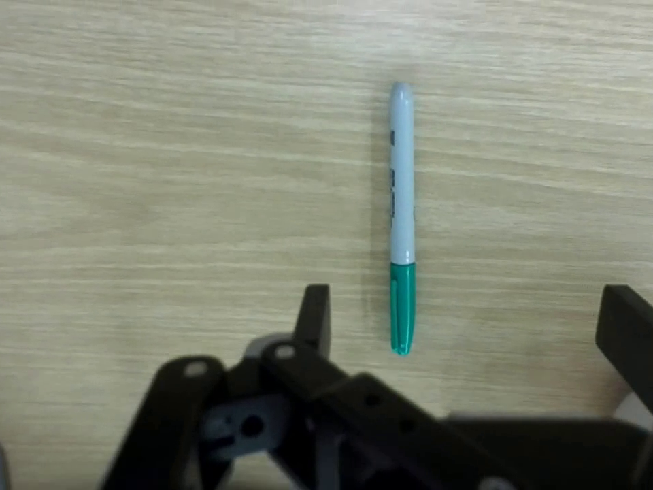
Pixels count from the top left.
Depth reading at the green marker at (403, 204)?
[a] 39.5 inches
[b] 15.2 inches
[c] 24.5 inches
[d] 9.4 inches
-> d
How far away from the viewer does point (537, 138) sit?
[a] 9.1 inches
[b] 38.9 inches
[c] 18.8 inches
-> a
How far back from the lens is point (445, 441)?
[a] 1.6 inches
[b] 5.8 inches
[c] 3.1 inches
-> c
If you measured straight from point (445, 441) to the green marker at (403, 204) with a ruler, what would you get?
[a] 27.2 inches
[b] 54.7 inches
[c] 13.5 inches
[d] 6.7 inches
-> d
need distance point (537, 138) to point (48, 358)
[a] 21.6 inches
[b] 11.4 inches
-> b
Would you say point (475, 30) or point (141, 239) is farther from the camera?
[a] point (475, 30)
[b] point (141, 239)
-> b
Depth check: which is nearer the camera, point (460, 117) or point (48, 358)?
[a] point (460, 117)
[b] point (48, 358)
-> a
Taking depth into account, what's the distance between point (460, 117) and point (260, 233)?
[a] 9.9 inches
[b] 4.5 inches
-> b
